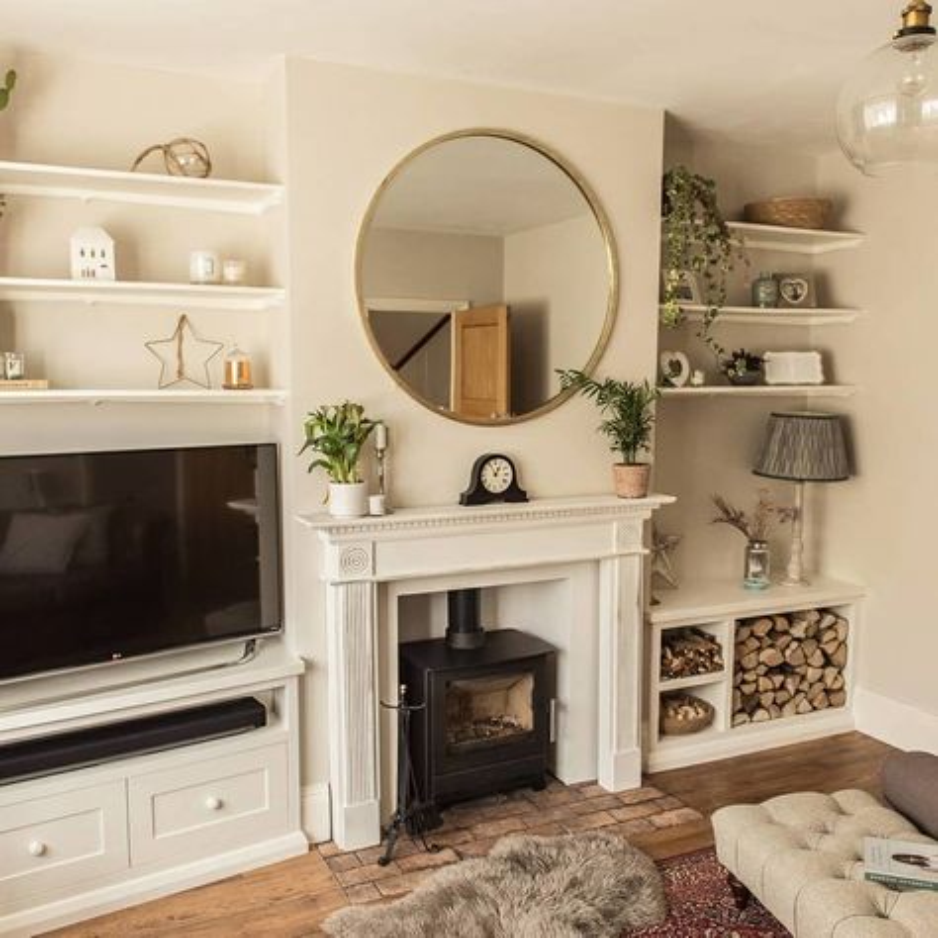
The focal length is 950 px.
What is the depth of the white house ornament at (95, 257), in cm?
285.4
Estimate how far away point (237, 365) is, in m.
3.08
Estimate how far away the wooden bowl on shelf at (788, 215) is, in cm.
394.9
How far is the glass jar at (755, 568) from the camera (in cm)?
403.9
